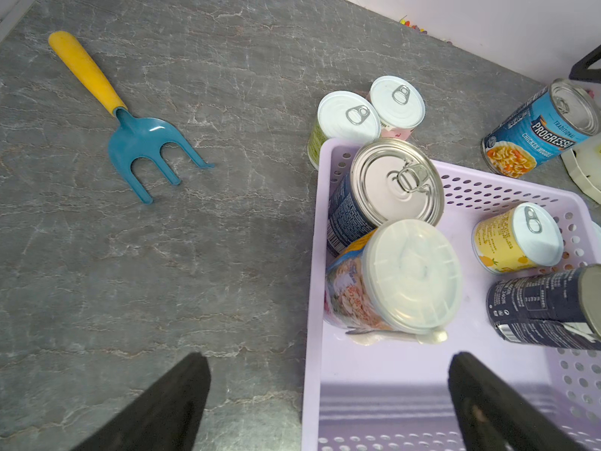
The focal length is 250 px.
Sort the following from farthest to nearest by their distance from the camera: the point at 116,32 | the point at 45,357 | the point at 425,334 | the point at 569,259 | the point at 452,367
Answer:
1. the point at 116,32
2. the point at 569,259
3. the point at 45,357
4. the point at 425,334
5. the point at 452,367

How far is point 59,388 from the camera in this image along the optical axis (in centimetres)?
22.3

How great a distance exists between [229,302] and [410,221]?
19.0 centimetres

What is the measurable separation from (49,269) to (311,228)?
243 millimetres

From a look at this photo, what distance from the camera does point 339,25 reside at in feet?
1.366

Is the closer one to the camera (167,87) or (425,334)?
(425,334)

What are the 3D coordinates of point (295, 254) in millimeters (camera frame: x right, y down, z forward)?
(-4, 30, 286)

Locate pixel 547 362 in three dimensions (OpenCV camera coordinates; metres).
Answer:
(0.317, 0.165, 0.295)

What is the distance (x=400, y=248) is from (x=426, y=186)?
8.1cm

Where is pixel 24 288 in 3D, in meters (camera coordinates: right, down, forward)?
(-0.233, 0.050, 0.240)

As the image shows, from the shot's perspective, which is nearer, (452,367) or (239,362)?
(452,367)

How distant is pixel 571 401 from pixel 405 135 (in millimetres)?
366

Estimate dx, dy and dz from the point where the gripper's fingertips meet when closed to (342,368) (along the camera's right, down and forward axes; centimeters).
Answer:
(3.5, 8.7, 16.1)

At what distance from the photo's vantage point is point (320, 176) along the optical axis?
0.739 ft

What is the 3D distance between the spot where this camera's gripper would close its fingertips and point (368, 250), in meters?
0.071

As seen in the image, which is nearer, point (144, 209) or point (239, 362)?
point (239, 362)

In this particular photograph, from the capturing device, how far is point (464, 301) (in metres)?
0.300

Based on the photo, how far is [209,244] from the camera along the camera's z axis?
0.900 ft

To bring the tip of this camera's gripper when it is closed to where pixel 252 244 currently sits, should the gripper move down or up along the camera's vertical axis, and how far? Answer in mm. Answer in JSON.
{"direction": "up", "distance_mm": 30}

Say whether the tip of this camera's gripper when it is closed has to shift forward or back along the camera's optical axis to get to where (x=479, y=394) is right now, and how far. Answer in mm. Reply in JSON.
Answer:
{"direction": "back", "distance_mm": 27}

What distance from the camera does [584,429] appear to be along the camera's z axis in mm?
252

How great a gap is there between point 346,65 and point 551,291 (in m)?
0.384

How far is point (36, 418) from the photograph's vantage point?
216 mm

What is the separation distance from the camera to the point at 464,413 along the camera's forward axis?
3.08 inches

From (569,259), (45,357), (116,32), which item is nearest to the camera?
(45,357)

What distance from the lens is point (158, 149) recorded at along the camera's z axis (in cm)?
29.1

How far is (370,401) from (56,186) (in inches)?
14.44
